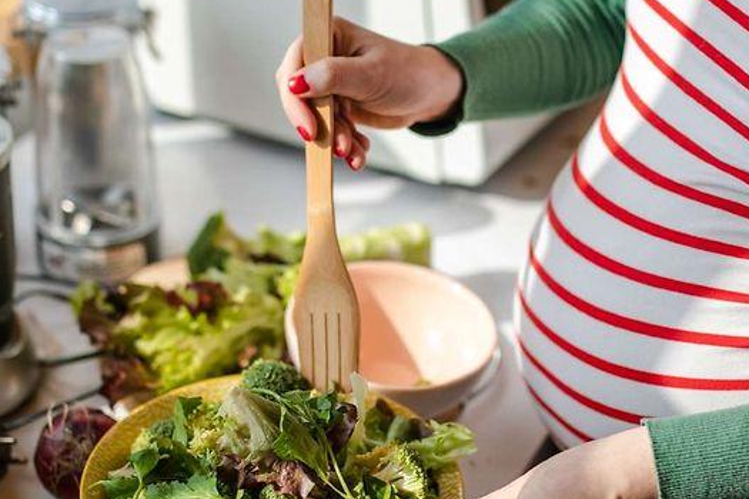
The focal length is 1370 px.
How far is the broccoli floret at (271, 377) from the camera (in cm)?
93.4
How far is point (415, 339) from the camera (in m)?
1.187
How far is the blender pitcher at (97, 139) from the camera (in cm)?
131.8
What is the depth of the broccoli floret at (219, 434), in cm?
89.6
